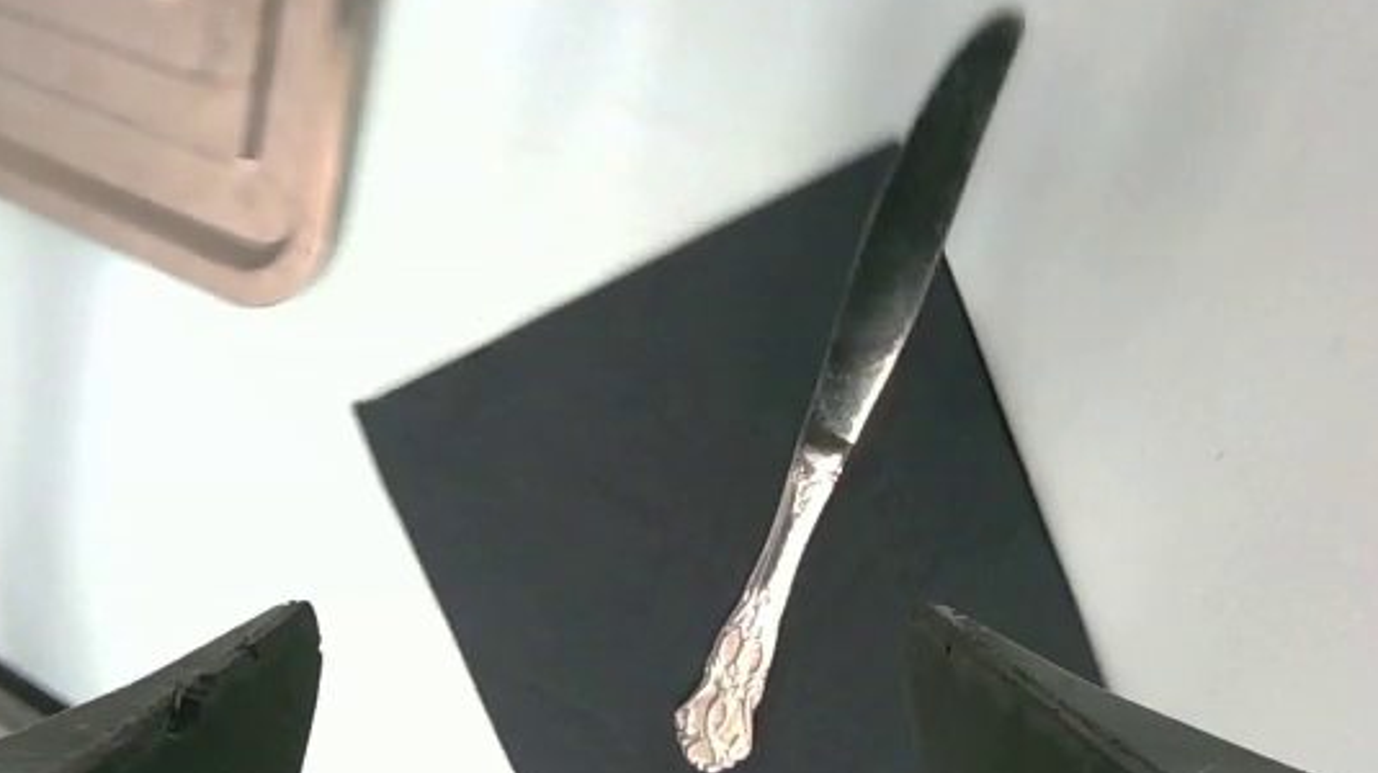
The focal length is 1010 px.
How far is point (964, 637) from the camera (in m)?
0.127
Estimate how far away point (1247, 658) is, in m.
0.253
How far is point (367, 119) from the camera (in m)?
0.320
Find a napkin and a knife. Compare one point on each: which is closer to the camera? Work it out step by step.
Napkin: at (606, 555), depth ≈ 32.4 cm
Knife: at (843, 387), depth ≈ 27.7 cm
Depths: 27.7 < 32.4
Closer: knife
